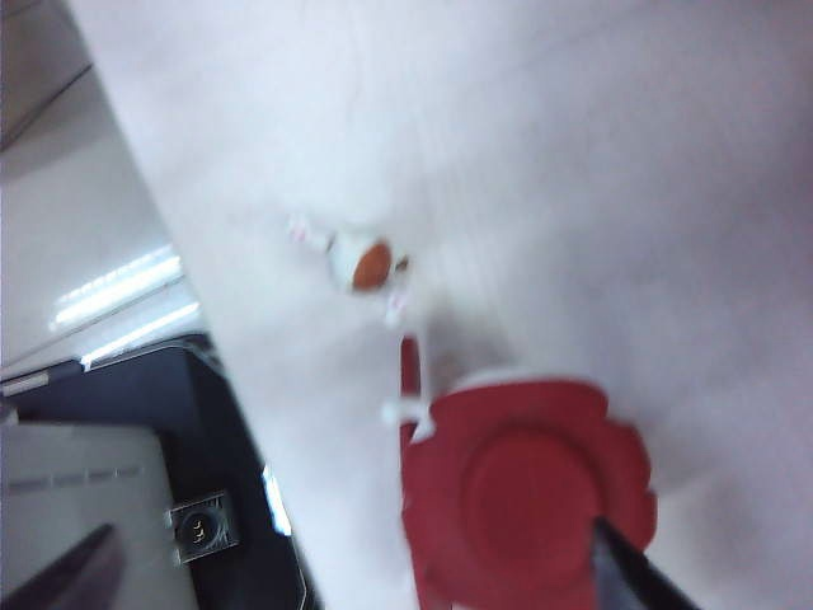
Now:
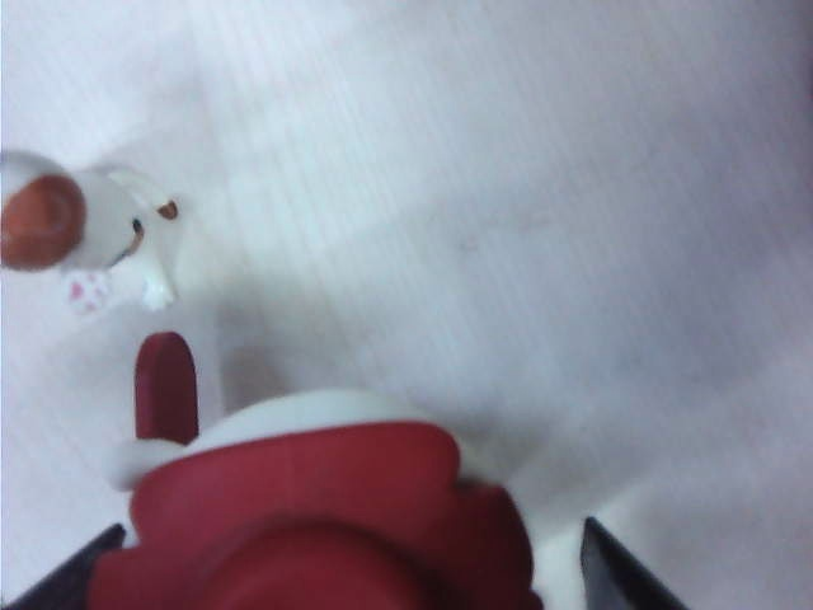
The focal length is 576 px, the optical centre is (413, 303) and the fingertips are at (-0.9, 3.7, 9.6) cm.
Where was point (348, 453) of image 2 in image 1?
[547, 392]
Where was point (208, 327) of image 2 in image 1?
[423, 338]
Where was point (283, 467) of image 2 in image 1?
[511, 397]
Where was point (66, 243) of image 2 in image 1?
[383, 278]
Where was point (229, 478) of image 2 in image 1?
[485, 400]
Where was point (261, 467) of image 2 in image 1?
[502, 395]
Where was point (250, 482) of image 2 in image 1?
[496, 403]
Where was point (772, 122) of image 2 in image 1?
out of view
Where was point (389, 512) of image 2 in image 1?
[569, 425]
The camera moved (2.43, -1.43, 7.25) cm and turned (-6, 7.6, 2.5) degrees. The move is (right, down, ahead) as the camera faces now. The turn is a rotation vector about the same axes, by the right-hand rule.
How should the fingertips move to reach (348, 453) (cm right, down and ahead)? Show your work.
Match in image 1: (547, 392)
Lens distortion: small
With the camera's turn undone = (547, 392) rotated by (6, -7.6, -2.5) degrees = (470, 326)
Shift in y = 326 − 453 = -127 px
Pixels from centre = 326 − 303 = 23 px
Depth = (focal length × move down − pixels from centre × move ahead) ÷ shift = (576 × (-1.43) − 23 × 7.25) ÷ (-127) = (-823.68 − 166.75) ÷ (-127) = -990.43 ÷ (-127) = 7.8 cm
Right of the camera = (x − centre x) × depth ÷ focal length = (348 − 413) × 7.8 ÷ 576 = -0.9 cm
Down from the camera = (y − centre y) × depth ÷ focal length = (453 − 303) × 7.8 ÷ 576 = 2.0 cm
From the fingertips = (right, down, depth) − fingertips = (-0.9, 2.0, 7.8) − (-0.9, 3.7, 9.6) = (0.0, -1.7, -1.8) cm
Between the fingers? no
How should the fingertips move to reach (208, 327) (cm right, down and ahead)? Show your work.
Match in image 1: (423, 338)
Lens distortion: small
With the camera's turn undone = (423, 338) rotated by (6, -7.6, -2.5) degrees = (346, 279)
Shift in x = 346 − 208 = 138 px
Pixels from centre = 346 − 413 = -67 px
Depth = (focal length × move right − pixels from centre × move ahead) ÷ shift = (576 × 2.43 − (-67) × 7.25) ÷ 138 = (1399.68 − (-485.75)) ÷ 138 = 1885.43 ÷ 138 = 13.7 cm
Right of the camera = (x − centre x) × depth ÷ focal length = (208 − 413) × 13.7 ÷ 576 = -4.9 cm
Down from the camera = (y − centre y) × depth ÷ focal length = (327 − 303) × 13.7 ÷ 576 = 0.6 cm
From the fingertips = (right, down, depth) − fingertips = (-4.9, 0.6, 13.7) − (-0.9, 3.7, 9.6) = (-4.0, -3.1, 4.1) cm
Between the fingers? no
